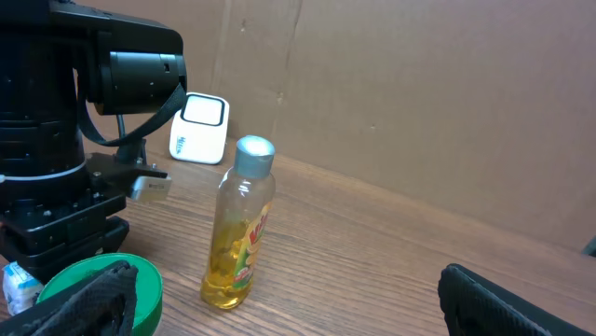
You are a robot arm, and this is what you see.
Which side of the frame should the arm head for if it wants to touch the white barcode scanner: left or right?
left
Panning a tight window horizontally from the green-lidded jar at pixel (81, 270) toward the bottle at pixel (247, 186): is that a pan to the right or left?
right
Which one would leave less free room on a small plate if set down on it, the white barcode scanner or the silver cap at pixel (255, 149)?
the white barcode scanner
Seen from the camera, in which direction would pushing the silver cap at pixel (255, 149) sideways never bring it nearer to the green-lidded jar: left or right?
right
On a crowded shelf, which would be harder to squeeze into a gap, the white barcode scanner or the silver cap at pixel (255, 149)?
the white barcode scanner
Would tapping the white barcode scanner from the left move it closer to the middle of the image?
yes
